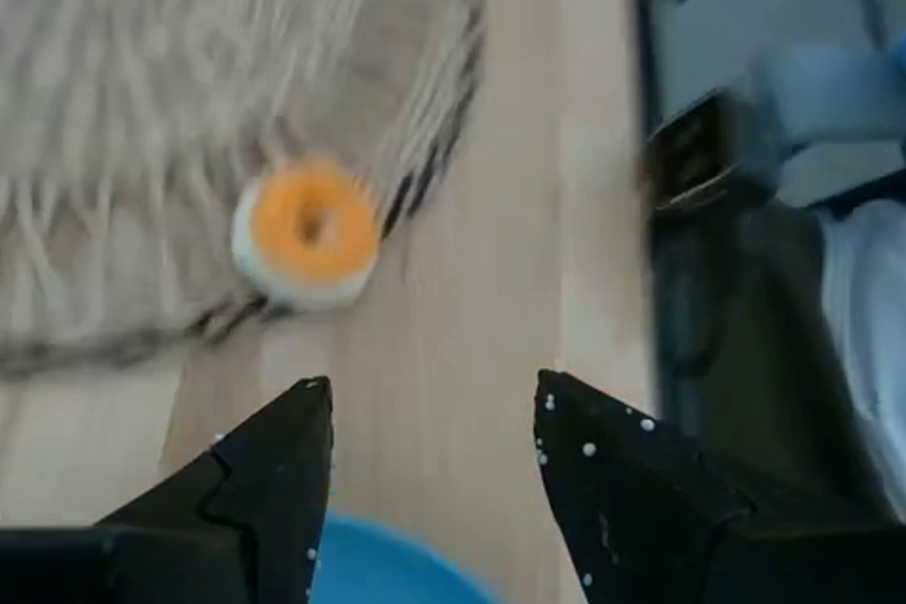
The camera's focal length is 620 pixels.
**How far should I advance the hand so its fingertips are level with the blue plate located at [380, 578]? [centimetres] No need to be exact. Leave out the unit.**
4

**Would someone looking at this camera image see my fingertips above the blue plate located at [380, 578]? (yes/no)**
Yes.

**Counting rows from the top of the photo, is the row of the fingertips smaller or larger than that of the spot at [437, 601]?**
Smaller.

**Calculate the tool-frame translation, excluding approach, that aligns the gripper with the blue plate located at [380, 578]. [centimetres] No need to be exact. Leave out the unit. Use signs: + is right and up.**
(-1, -9)

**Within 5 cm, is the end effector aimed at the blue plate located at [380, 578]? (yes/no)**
No.

